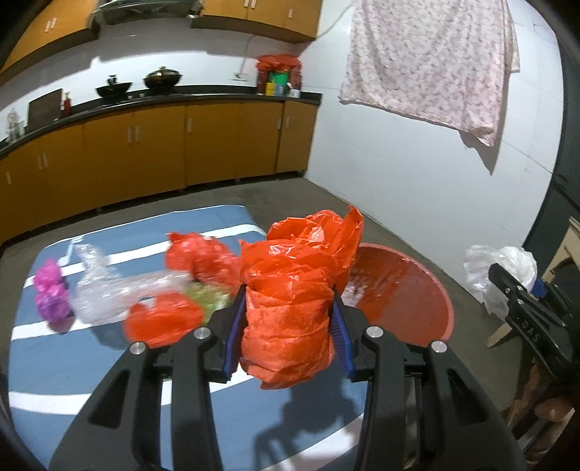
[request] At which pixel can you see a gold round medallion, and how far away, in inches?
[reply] I can't find the gold round medallion in this picture.
